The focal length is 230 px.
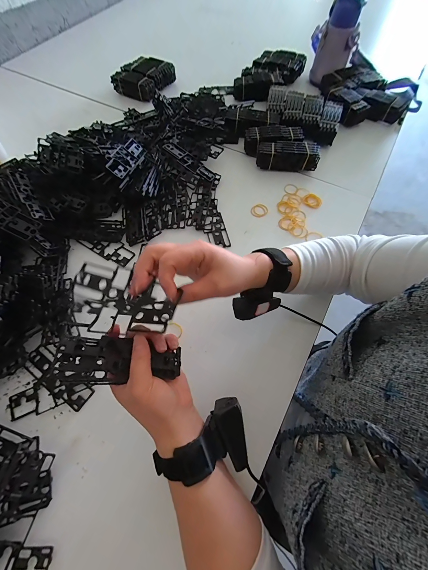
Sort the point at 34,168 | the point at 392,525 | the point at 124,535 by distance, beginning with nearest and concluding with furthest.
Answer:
1. the point at 392,525
2. the point at 124,535
3. the point at 34,168

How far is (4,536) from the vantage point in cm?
26.5

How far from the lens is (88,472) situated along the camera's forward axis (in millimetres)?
301

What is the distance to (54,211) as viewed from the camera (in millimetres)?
437

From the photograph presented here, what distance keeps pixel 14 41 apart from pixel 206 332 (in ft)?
3.950

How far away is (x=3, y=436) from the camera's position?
304 millimetres

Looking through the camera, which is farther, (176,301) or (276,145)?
(276,145)

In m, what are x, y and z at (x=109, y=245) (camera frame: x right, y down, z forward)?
(-0.202, -0.076, 0.450)

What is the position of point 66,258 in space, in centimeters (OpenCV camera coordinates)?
(-27.4, -4.9, 43.5)

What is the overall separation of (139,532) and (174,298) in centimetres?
30.6

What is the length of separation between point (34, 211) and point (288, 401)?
1.767 feet

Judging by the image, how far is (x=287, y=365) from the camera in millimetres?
397

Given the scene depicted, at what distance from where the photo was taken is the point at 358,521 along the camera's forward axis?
0.175m

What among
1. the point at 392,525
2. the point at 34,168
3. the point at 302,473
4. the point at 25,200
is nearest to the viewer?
the point at 392,525

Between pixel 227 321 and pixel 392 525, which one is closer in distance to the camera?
pixel 392 525

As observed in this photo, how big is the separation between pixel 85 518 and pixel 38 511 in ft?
0.180

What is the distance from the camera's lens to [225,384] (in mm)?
397

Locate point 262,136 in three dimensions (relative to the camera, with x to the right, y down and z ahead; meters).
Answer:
(0.110, -0.336, 0.527)

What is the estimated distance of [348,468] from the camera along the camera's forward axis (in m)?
0.212

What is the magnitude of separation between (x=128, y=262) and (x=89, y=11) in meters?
1.225

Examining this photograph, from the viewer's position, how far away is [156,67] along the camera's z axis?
0.673 meters

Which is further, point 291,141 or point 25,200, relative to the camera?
point 291,141

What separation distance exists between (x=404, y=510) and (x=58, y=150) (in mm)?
675
